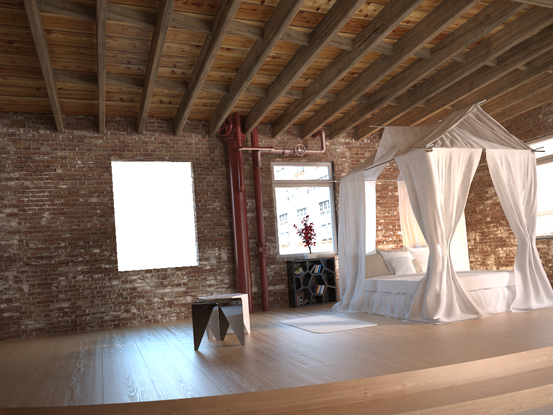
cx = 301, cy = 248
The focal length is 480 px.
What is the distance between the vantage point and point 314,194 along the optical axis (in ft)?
29.8

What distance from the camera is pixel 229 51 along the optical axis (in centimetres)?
589

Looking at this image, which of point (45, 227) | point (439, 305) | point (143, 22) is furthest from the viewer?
point (45, 227)

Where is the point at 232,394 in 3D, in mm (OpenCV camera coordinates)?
(-459, 998, 3259)

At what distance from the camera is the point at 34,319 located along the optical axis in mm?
7119

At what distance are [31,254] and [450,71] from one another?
6.73 meters

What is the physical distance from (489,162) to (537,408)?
358 cm

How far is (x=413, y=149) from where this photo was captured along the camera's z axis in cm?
591

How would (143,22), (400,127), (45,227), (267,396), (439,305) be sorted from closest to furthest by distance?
(267,396)
(143,22)
(439,305)
(400,127)
(45,227)

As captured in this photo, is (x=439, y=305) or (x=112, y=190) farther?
(x=112, y=190)

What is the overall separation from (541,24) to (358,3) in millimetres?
2326

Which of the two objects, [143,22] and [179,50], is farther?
[179,50]

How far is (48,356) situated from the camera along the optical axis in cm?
529

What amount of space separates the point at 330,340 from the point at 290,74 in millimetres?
3539

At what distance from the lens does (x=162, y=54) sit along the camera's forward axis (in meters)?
5.81

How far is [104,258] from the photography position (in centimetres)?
753

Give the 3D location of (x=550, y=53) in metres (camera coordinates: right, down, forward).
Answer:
(3.49, -2.73, 6.67)

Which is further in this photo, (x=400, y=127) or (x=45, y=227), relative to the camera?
(x=45, y=227)

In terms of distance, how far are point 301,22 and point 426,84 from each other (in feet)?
9.03

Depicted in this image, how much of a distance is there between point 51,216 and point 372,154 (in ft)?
16.9

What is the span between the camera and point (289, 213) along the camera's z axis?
888 cm

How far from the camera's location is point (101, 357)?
16.3 feet

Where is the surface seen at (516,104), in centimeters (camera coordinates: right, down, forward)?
(393, -263, 867)
